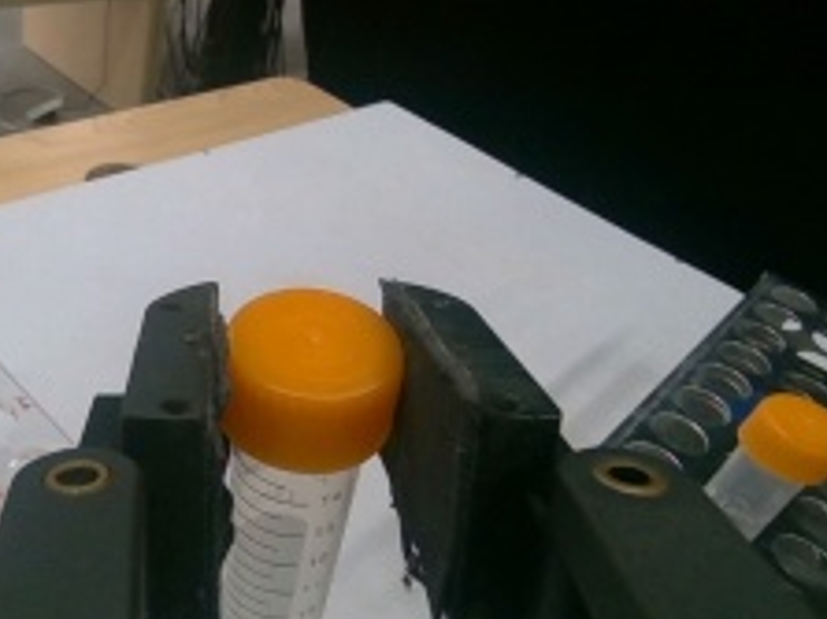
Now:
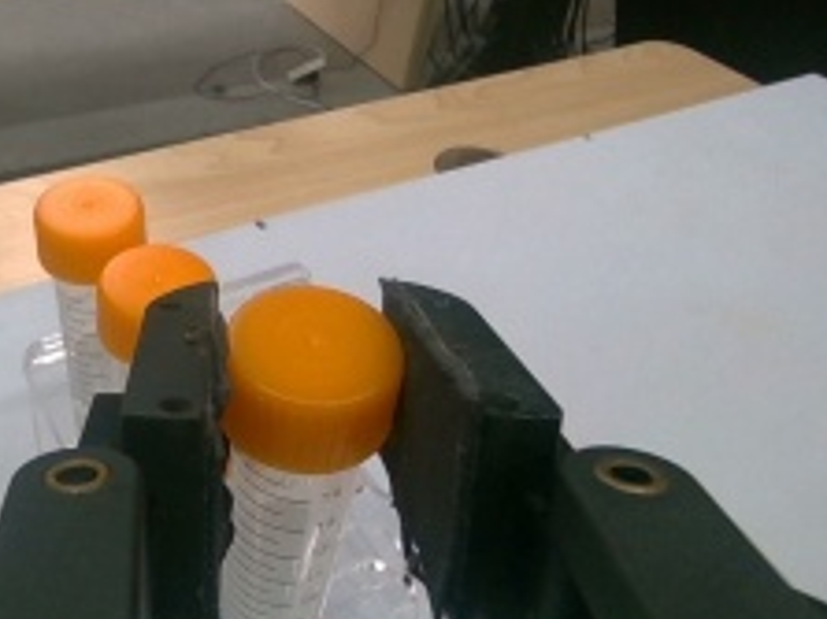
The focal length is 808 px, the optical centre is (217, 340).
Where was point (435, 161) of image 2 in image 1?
[85, 176]
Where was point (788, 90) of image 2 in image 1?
[367, 113]
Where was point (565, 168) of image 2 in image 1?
[183, 177]
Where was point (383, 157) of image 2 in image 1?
[41, 175]
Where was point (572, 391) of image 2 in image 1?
hidden
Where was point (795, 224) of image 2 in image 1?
[351, 211]
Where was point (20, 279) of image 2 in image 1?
out of view
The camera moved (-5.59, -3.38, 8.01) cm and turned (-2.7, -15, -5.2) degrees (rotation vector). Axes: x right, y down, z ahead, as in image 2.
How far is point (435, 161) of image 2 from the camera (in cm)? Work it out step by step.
In image 1: (85, 176)
Lens distortion: small
Corrected for the turn = (85, 176) rotated by (2.7, 15, 5.2) degrees = (315, 135)
Shift in x = 315 - 435 = -120 px
Pixels from centre = 315 - 217 = 98 px
Depth = (focal length * move right - pixels from centre * move ahead) / shift = (808 * (-5.59) - 98 * 8.01) / (-120) = (-4516.72 - 784.98) / (-120) = -5301.7 / (-120) = 44.2 cm
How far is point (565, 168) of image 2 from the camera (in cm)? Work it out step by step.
In image 1: (183, 177)
Lens distortion: small
Corrected for the turn = (183, 177) rotated by (2.7, 15, 5.2) degrees = (416, 139)
Shift in x = 416 - 565 = -149 px
Pixels from centre = 416 - 217 = 199 px
Depth = (focal length * move right - pixels from centre * move ahead) / shift = (808 * (-5.59) - 199 * 8.01) / (-149) = (-4516.72 - 1593.99) / (-149) = -6110.71 / (-149) = 41.0 cm
